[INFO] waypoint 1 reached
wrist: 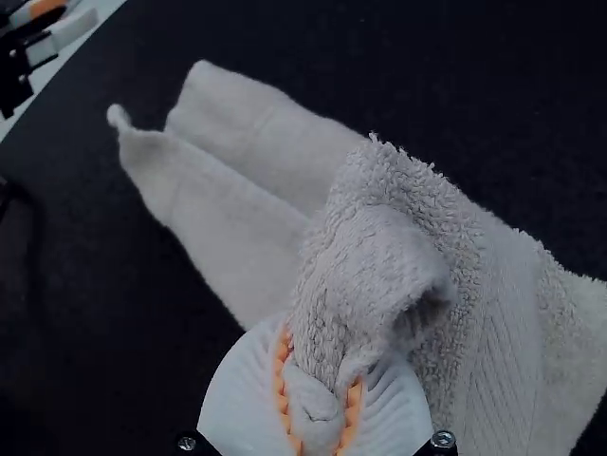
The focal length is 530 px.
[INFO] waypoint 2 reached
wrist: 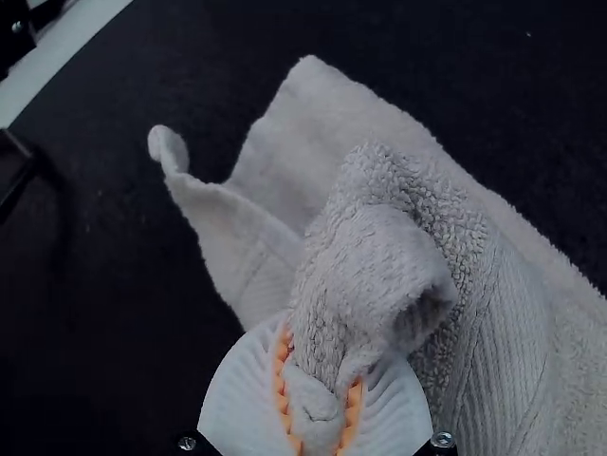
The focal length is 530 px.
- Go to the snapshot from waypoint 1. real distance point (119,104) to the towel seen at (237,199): 21.7 centimeters
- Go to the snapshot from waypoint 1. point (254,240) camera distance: 23.9 centimeters
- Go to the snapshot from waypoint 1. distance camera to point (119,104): 39.7 centimeters
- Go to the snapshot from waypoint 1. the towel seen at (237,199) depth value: 24.5 centimeters
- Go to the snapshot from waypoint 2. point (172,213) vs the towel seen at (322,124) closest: The towel seen at (322,124)
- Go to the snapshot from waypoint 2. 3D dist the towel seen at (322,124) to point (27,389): 23.8 centimeters
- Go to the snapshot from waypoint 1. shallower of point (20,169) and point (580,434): Point (580,434)
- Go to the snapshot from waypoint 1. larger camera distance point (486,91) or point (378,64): Point (378,64)
